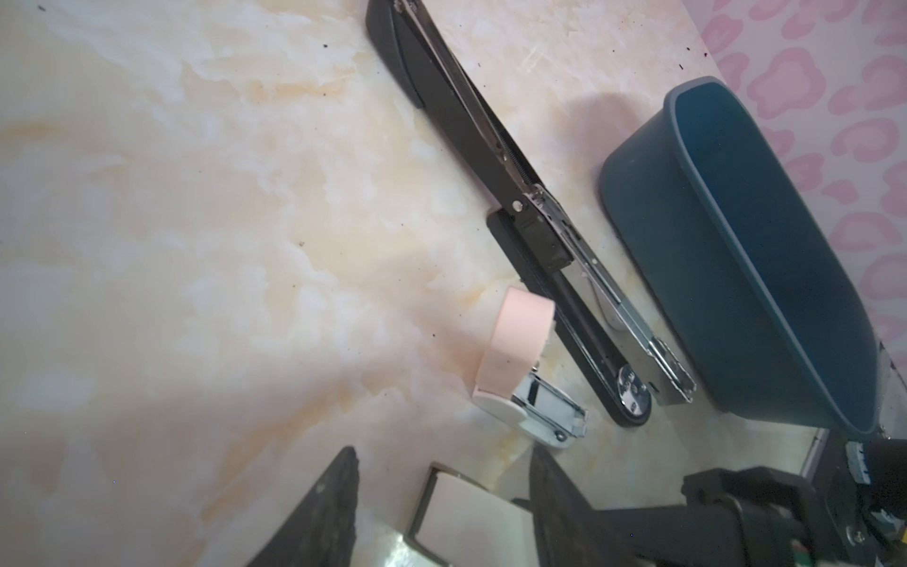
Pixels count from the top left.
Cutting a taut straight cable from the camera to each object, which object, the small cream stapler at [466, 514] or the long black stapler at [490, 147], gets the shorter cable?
The small cream stapler
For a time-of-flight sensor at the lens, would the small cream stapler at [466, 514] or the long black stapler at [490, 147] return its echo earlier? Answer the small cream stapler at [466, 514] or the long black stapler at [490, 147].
The small cream stapler
